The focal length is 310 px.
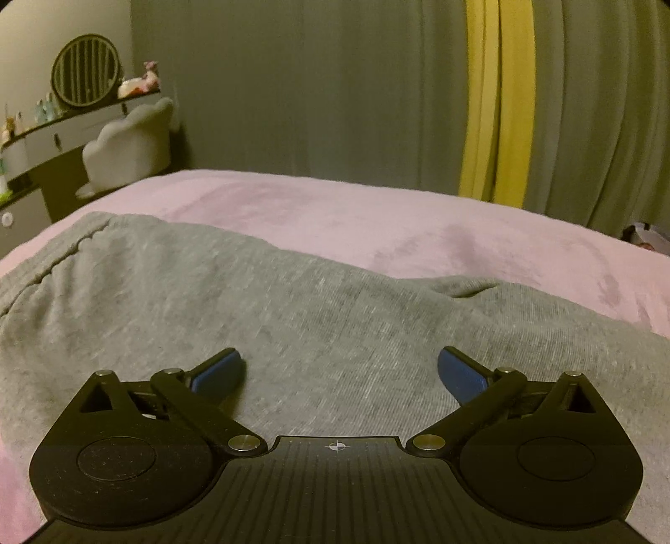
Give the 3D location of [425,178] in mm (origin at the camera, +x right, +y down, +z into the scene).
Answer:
(303, -362, 1021)

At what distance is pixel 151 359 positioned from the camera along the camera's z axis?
132mm

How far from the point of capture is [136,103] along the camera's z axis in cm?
103.2

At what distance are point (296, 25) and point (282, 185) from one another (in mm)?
894

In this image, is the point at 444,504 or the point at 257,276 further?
the point at 257,276

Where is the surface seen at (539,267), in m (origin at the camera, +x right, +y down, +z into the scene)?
(0.168, -0.012, 0.221)

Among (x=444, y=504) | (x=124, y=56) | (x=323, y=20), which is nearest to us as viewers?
(x=444, y=504)

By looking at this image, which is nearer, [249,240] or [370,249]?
[249,240]

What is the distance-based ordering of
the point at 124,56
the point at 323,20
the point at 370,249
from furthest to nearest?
1. the point at 124,56
2. the point at 323,20
3. the point at 370,249

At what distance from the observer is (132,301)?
15.2 centimetres

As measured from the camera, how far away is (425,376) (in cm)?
12.5

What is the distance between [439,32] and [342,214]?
87.6 cm

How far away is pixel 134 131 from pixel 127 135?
3.2cm

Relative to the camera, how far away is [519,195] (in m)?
0.895

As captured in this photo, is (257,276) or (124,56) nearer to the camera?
(257,276)

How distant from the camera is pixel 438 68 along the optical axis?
30.67 inches

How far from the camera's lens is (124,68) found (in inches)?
43.43

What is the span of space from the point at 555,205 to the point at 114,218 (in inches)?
45.54

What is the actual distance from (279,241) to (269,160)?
41.66 inches

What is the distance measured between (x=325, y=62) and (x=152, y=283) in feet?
3.435

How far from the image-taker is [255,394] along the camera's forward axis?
0.125 metres

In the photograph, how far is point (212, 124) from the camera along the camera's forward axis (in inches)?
45.60

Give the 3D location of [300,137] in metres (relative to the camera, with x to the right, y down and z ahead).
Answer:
(-0.151, -0.545, 1.081)
